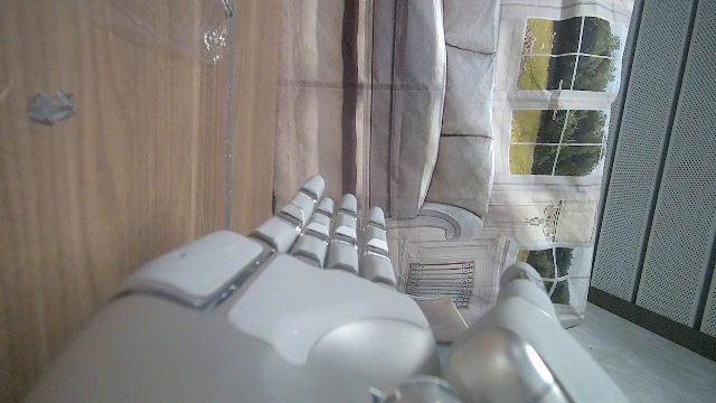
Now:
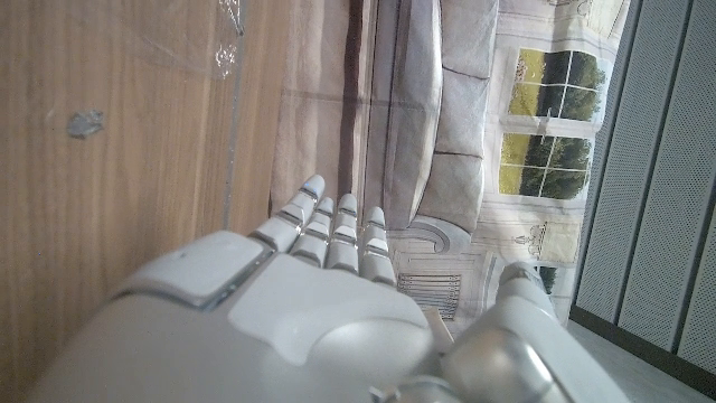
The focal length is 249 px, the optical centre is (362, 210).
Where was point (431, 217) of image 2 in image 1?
[440, 204]
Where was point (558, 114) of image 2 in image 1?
[571, 86]
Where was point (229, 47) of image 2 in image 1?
[219, 28]
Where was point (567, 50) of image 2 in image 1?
[578, 16]
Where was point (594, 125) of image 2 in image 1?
[609, 95]
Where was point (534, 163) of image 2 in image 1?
[546, 140]
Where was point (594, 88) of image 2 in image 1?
[608, 56]
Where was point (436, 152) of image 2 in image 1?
[443, 135]
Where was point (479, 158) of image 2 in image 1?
[488, 138]
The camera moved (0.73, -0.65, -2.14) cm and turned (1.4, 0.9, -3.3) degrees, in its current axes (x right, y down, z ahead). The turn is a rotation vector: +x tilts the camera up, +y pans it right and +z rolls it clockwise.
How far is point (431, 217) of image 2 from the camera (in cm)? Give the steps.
In image 1: (440, 204)
Lens distortion: small
Corrected for the turn = (440, 204) rotated by (-1.4, -0.9, 3.3) degrees = (436, 214)
Shift in x = 436 - 431 = 5 px, too small to triangulate
Depth ≈ 66.9 cm
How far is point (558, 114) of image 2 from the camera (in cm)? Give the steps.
In image 1: (571, 86)
Lens distortion: small, but non-square pixels can throw off triangulation
Depth ≈ 63.9 cm
